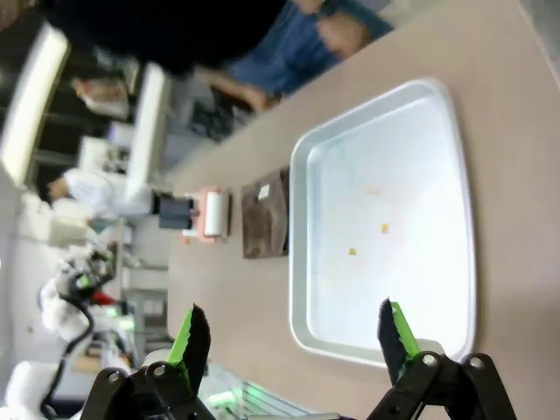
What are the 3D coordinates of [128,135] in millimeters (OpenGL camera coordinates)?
(-2235, 1188, -4234)

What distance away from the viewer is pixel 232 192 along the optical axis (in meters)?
0.777

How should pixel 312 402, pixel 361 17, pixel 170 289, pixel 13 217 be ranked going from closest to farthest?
pixel 312 402 → pixel 361 17 → pixel 170 289 → pixel 13 217

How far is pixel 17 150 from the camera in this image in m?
4.024

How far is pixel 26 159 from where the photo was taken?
4.151 meters

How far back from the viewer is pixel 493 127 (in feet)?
0.969

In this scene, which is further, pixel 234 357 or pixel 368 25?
pixel 234 357

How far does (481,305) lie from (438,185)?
15.0 cm

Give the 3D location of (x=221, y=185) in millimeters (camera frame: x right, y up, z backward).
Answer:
(-154, 82, -831)

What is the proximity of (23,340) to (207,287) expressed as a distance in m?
5.581

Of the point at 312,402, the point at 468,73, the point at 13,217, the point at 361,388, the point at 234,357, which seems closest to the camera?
the point at 468,73

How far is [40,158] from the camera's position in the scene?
447.7cm

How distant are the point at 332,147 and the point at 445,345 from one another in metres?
0.343

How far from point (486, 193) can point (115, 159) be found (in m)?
5.619

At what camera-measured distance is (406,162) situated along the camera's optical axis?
393 mm

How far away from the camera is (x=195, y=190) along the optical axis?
97.9 cm

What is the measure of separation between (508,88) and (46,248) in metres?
6.196

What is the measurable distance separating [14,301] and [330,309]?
600.7 centimetres

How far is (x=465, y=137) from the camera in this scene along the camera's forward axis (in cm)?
32.5

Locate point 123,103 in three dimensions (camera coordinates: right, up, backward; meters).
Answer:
(-2.211, 1.587, -3.953)

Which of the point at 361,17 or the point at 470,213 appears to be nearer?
the point at 470,213

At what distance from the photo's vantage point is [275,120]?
65.8 cm

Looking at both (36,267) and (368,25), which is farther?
(36,267)
